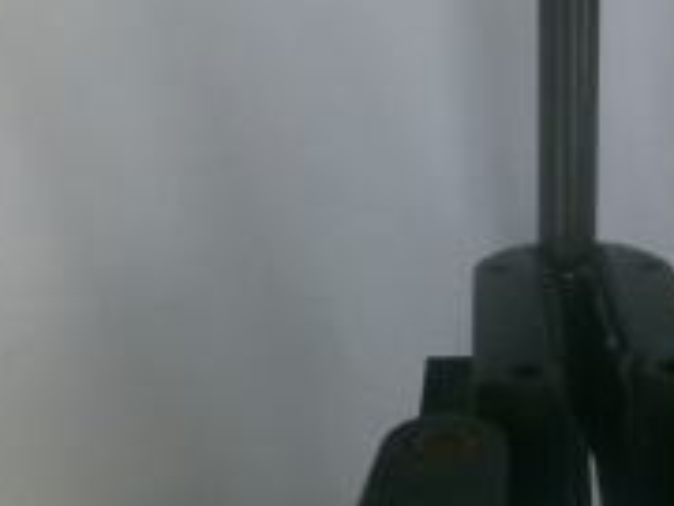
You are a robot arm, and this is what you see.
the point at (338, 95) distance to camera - 13.8 centimetres
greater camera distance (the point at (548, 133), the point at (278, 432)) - The point at (278, 432)
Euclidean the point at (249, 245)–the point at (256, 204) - 0.7 centimetres
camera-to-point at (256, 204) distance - 14.2 centimetres
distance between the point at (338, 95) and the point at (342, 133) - 0.6 centimetres
